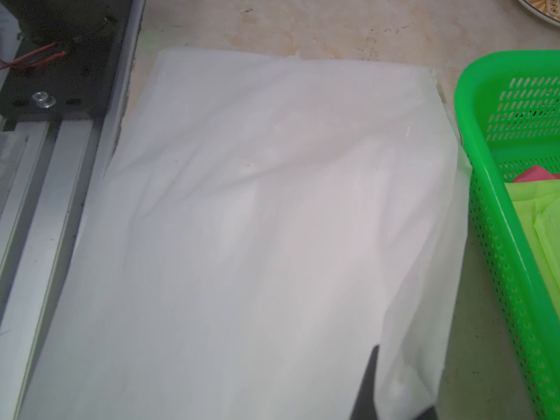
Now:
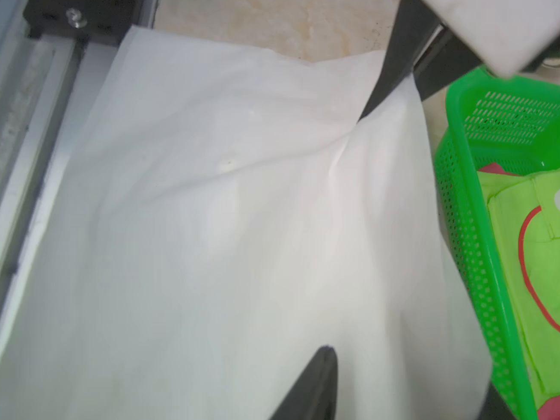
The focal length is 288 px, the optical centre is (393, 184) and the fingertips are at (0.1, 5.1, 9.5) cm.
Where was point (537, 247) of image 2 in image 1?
out of view
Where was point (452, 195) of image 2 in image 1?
[482, 221]
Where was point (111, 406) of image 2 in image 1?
out of view
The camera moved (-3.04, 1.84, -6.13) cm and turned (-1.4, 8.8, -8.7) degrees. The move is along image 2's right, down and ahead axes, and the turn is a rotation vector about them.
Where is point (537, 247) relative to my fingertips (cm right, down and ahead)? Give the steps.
Same point in image 1: out of view, so can't triangulate
Depth ≈ 31.4 cm
Right of the camera ≈ 15.7 cm
Down from the camera ≈ 6.3 cm
Offset = (right, down, depth) − fingertips = (15.7, 6.3, 31.4) − (0.1, 5.1, 9.5) = (15.6, 1.2, 21.9) cm
Is that point where the fingertips would close? no
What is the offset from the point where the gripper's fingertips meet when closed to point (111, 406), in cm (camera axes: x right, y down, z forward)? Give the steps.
Same point in image 1: out of view, so can't triangulate
Depth ≈ 18.1 cm
Right of the camera ≈ -17.9 cm
Down from the camera ≈ 13.0 cm
Offset = (right, down, depth) − fingertips = (-17.9, 13.0, 18.1) − (0.1, 5.1, 9.5) = (-18.0, 7.9, 8.6) cm
Is that point where the fingertips would close? no
